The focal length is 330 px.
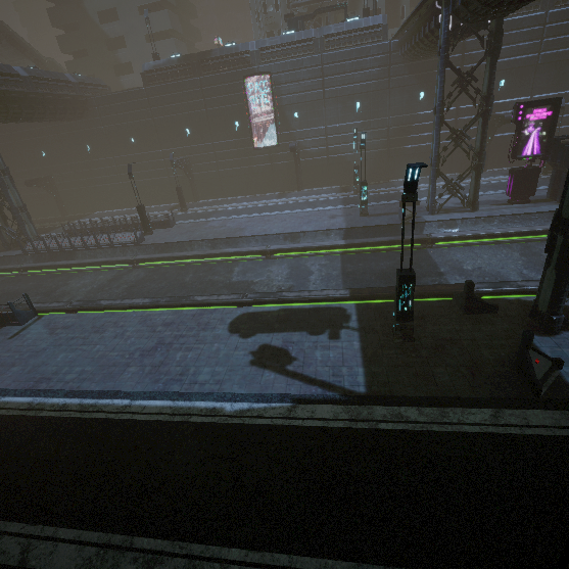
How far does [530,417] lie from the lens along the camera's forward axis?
26.1 feet

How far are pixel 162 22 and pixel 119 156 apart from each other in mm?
20535

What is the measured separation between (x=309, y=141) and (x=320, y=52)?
7.56 metres

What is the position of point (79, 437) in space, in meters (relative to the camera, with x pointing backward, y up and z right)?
(-8.84, -4.24, -5.68)

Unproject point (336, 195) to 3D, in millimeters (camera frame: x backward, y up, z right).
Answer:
(-31064, 8392, 4886)

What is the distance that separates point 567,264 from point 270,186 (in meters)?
30.3

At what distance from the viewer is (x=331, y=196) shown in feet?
102

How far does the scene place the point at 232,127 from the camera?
33.9 m

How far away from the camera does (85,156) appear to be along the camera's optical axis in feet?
122

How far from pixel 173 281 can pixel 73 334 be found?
7.31 meters

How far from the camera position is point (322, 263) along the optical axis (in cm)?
2019

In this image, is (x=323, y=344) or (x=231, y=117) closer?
(x=323, y=344)

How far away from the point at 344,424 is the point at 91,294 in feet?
60.1

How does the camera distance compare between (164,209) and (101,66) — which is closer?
(164,209)

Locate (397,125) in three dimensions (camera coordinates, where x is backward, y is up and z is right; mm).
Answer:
(-31964, 15385, 10909)

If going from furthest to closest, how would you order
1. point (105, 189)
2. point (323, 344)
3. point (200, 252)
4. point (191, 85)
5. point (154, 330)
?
point (105, 189) > point (191, 85) > point (200, 252) > point (154, 330) > point (323, 344)

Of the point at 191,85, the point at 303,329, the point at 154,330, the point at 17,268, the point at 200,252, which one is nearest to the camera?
the point at 303,329

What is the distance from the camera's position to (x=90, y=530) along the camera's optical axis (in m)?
6.66

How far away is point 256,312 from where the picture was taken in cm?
1375

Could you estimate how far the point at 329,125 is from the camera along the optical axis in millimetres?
32945

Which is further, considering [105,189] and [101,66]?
[101,66]

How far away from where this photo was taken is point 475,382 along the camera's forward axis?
9076 mm

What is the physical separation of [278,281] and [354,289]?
4.98m
